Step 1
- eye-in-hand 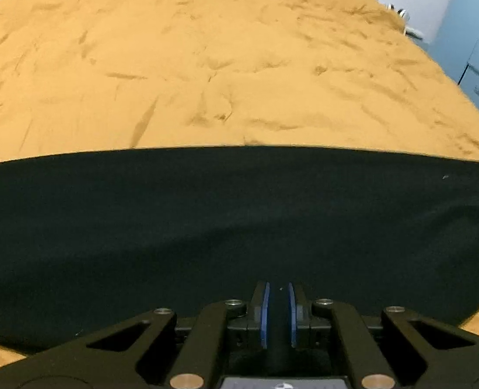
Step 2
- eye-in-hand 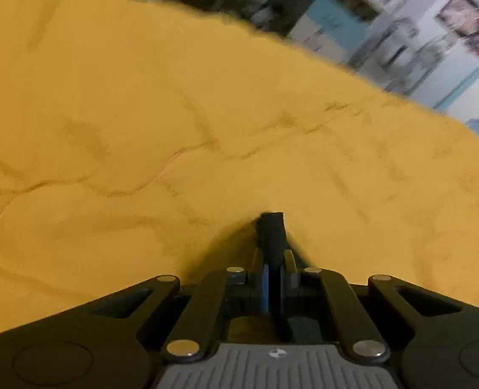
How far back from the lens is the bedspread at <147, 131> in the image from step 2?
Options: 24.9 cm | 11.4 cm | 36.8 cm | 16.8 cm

24.9 cm

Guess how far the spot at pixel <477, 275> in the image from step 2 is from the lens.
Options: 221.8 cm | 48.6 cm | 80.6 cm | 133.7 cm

48.6 cm

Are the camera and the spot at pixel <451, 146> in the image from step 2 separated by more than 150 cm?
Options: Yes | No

No

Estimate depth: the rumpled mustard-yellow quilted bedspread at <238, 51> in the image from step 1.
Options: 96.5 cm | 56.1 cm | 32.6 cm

56.1 cm

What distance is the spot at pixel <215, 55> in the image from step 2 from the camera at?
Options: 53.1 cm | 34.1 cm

34.1 cm

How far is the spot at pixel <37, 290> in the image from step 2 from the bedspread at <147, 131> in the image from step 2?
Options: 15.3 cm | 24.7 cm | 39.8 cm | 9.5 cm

15.3 cm

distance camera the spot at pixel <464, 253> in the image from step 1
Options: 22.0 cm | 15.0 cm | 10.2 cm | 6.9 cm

22.0 cm

